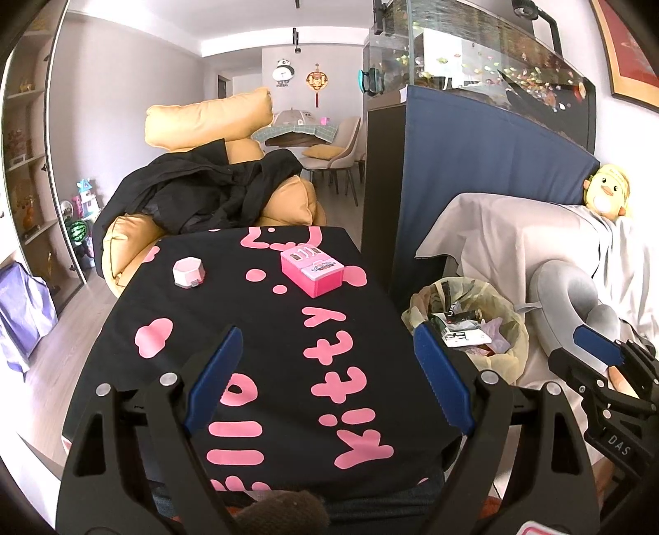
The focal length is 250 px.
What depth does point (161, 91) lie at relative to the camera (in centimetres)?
221.1

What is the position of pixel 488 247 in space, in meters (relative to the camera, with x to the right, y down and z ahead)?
(0.343, -0.032, 0.457)

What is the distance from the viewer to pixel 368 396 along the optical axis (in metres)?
0.28

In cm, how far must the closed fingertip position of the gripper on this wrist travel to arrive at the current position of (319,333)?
25.3

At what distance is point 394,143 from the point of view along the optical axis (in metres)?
0.61

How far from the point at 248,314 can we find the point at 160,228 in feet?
1.88

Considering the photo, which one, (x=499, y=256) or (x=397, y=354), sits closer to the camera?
(x=397, y=354)

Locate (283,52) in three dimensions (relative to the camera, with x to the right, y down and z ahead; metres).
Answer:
(-0.736, -3.634, 3.185)

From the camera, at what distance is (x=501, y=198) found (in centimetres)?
50.3

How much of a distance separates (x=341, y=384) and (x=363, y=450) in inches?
3.77

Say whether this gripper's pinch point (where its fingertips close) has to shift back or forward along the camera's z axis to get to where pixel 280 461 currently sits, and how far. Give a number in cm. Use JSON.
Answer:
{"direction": "forward", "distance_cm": 6.6}

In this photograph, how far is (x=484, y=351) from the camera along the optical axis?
1.074ft

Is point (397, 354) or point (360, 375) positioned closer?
point (360, 375)

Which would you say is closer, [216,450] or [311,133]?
[216,450]

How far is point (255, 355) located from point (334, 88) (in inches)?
179.85

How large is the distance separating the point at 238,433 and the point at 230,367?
0.20 meters

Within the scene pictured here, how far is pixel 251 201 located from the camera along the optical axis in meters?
0.75

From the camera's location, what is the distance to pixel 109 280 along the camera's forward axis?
543mm

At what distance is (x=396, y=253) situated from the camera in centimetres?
69.2

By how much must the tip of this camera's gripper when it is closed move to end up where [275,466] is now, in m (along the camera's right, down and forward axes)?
(-0.051, 0.171, 0.060)

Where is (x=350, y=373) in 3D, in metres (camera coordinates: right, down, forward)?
(0.031, 0.146, 0.310)

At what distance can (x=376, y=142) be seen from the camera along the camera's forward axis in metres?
0.80

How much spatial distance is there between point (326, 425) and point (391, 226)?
57.7 cm

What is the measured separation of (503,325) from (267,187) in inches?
27.37

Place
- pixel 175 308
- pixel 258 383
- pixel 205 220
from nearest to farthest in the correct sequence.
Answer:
pixel 258 383, pixel 175 308, pixel 205 220

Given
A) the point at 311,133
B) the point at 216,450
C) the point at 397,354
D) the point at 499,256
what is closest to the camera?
the point at 216,450

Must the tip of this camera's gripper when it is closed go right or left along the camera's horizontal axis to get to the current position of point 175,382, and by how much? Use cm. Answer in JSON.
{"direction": "left", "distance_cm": 4.9}
